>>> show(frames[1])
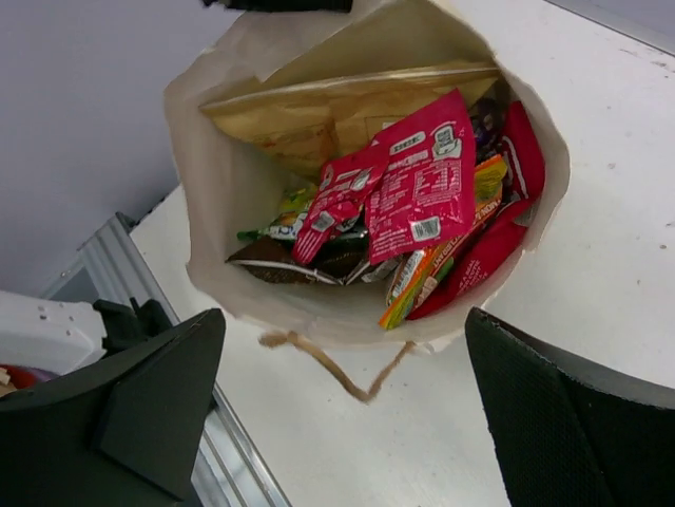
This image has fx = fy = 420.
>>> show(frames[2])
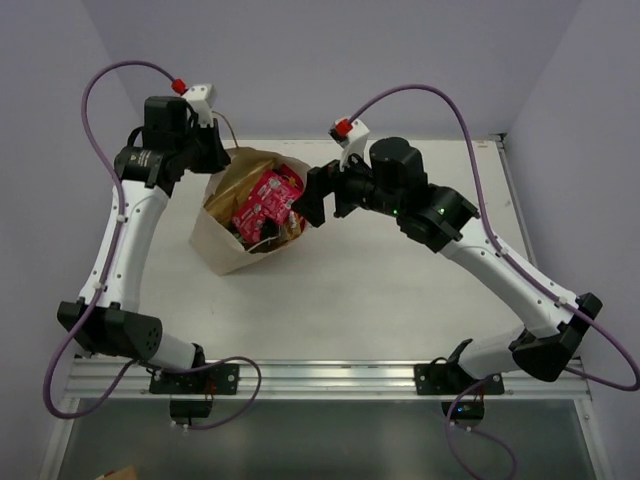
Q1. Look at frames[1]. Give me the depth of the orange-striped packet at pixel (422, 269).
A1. Looking through the camera, the orange-striped packet at pixel (422, 269) is about 11.0 inches away.

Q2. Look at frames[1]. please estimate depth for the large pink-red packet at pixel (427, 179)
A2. The z-distance from the camera to the large pink-red packet at pixel (427, 179) is 10.8 inches.

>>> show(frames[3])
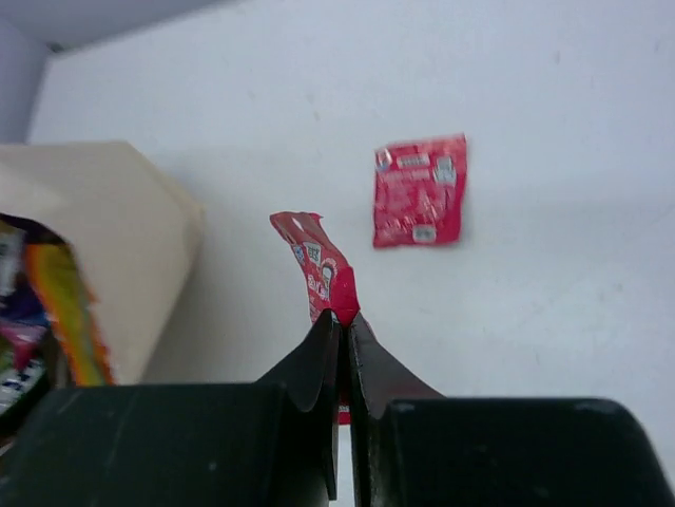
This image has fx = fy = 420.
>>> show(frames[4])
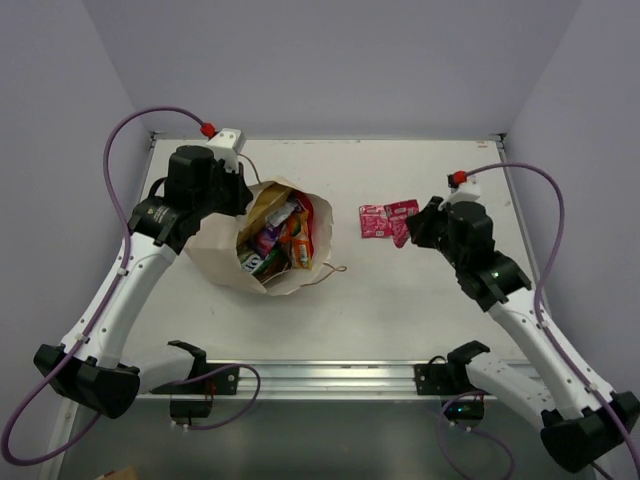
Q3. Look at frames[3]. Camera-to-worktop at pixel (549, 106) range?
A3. The z-distance from the camera to the worktop at pixel (549, 106) is 15.1 inches.

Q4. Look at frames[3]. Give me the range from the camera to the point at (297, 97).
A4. The point at (297, 97) sits 20.2 inches from the camera.

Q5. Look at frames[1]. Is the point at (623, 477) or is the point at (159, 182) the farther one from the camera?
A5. Between the point at (623, 477) and the point at (159, 182), the object deeper in the scene is the point at (159, 182).

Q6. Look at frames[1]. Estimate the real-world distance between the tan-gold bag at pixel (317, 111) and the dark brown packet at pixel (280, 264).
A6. As the crow flies, the tan-gold bag at pixel (317, 111) to the dark brown packet at pixel (280, 264) is 4.7 inches.

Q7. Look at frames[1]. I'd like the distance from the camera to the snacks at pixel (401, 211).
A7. The snacks at pixel (401, 211) sit 11.0 inches from the camera.

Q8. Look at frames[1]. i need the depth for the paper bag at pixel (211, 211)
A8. The camera is separated from the paper bag at pixel (211, 211) by 13.0 inches.

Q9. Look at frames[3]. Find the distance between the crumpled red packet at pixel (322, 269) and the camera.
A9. The camera sees the crumpled red packet at pixel (322, 269) at a depth of 5.9 inches.

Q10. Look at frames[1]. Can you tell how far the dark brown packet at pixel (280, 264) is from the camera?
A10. From the lens, the dark brown packet at pixel (280, 264) is about 12.9 inches away.

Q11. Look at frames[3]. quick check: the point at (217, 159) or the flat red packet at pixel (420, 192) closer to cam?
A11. Between the point at (217, 159) and the flat red packet at pixel (420, 192), the one more in the foreground is the flat red packet at pixel (420, 192).

